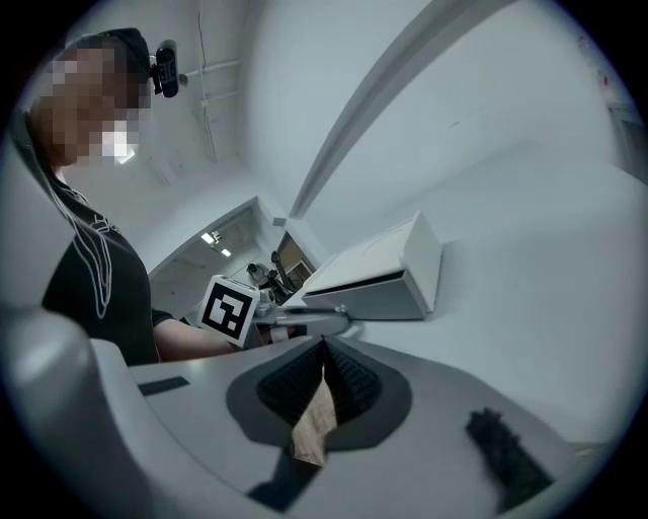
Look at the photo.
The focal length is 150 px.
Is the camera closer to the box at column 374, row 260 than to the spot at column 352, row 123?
Yep.

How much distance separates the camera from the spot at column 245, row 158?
2.135 m.

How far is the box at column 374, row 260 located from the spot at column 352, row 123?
1.190 m.

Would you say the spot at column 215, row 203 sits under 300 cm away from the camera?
Yep.

